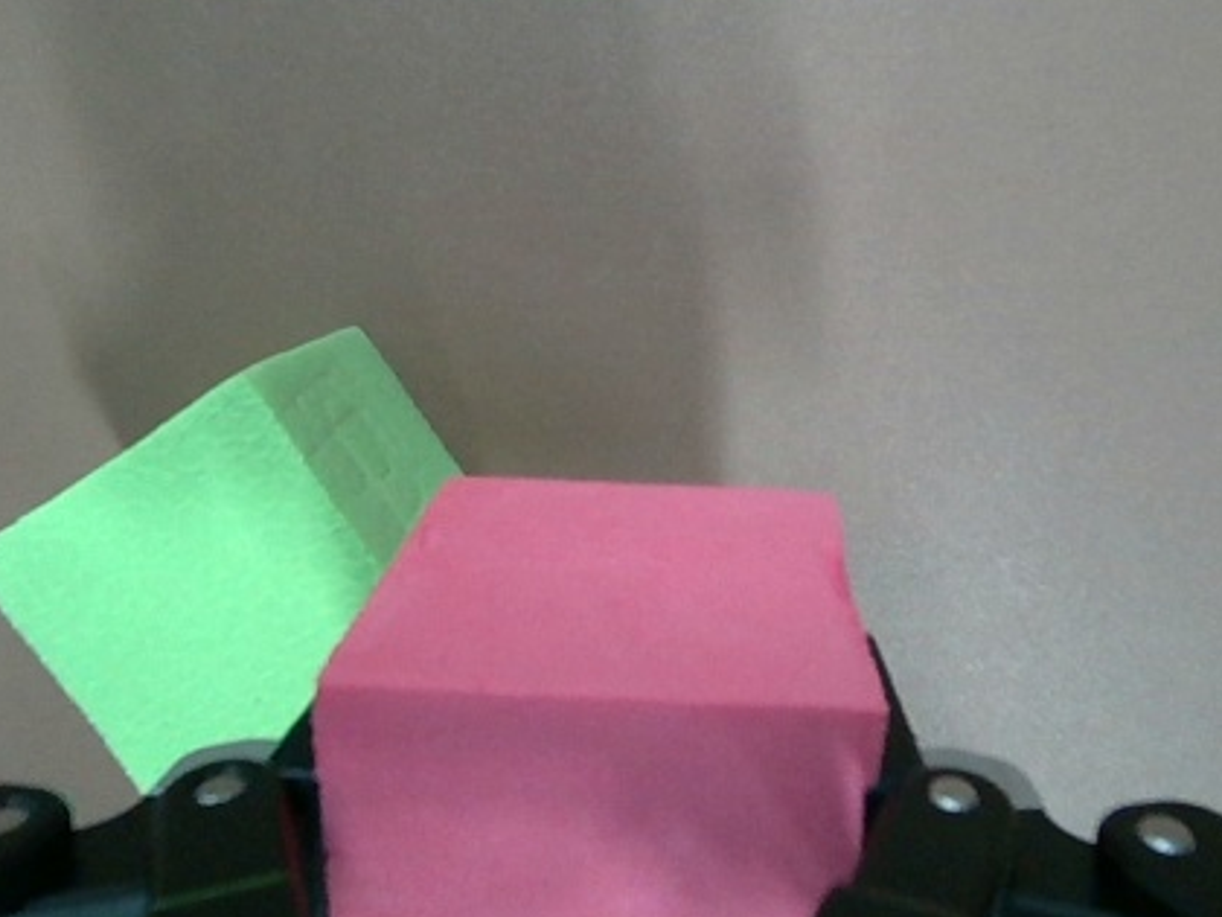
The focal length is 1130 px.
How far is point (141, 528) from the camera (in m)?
0.181
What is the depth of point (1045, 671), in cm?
24.1
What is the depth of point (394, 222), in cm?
23.5
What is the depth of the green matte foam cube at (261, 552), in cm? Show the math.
Physical size ≈ 7.7 cm
Edge pixels: (65, 688), (434, 433)
Size in pixels = sqrt((434 - 65)^2 + (688 - 433)^2) = 449 px
Depth = focal length * physical size / size in pixels = 1130 * 7.7 / 449 = 19.4 cm
